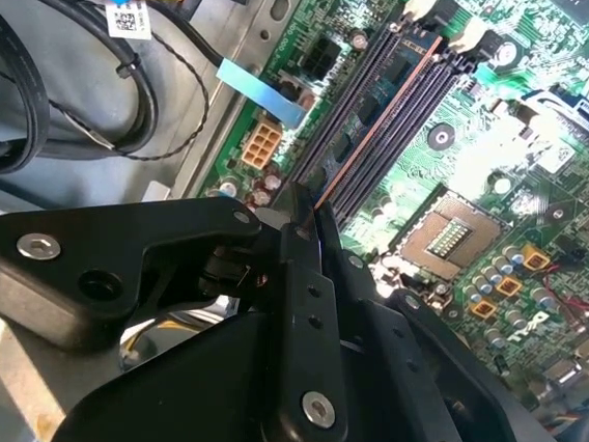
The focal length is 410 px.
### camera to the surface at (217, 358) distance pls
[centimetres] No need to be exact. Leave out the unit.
7

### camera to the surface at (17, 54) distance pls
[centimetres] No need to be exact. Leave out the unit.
15

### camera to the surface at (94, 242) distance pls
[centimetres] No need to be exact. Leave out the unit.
8

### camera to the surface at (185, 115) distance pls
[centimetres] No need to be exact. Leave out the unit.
18

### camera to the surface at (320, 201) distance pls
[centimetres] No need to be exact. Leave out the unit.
15

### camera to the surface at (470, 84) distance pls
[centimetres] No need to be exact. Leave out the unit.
17

